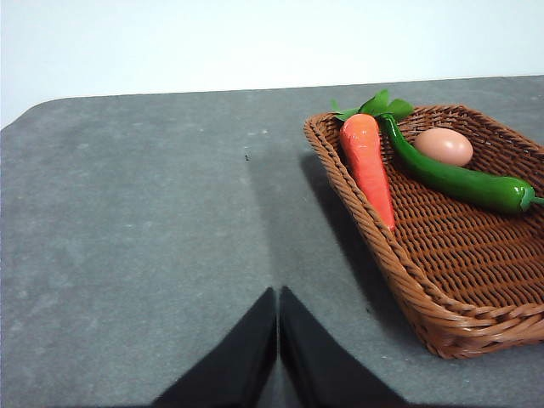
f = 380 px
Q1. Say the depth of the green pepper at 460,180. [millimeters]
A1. It's about 356 mm away.

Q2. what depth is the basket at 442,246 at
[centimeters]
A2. 31.4 cm.

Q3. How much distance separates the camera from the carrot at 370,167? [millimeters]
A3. The depth is 350 mm.

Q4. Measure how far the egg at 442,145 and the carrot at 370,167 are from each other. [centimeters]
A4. Around 10.3 cm, point to point.

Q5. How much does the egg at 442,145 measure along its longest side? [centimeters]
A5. Roughly 5.8 cm.

